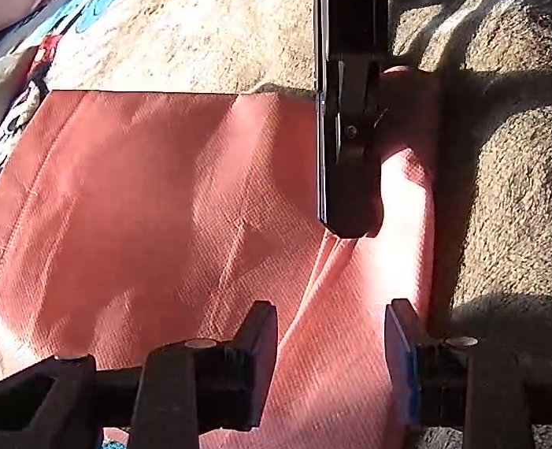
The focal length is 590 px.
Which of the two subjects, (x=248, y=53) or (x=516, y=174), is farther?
(x=248, y=53)

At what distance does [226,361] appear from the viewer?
4.51 inches

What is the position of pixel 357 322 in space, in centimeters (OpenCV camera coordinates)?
(2.5, 3.1, 18.4)

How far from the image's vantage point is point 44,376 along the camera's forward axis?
0.094 meters

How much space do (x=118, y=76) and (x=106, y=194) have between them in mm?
220

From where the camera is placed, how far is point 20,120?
524 millimetres

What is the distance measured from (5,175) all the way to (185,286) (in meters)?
0.118

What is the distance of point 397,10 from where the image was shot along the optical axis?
26.6 centimetres

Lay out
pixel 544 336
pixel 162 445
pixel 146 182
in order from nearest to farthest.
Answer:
pixel 162 445
pixel 544 336
pixel 146 182

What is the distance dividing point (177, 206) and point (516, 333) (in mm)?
144

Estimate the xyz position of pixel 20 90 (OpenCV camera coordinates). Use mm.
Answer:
(-288, -143, 604)

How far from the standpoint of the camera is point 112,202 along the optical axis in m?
0.244

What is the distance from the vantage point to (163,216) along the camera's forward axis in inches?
9.42

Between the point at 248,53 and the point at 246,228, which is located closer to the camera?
the point at 246,228

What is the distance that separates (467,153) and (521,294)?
2.41 inches

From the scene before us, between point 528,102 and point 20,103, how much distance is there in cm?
53.1

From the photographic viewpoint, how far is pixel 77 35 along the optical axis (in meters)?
0.588

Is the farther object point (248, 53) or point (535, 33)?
point (248, 53)

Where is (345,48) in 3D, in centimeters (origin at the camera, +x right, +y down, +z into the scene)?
(2.1, -5.4, 17.4)

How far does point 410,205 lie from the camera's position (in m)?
0.193

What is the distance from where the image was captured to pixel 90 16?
60.0 cm

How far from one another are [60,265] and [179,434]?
0.175 metres

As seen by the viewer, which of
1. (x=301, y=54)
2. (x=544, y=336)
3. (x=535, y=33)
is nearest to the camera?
(x=544, y=336)
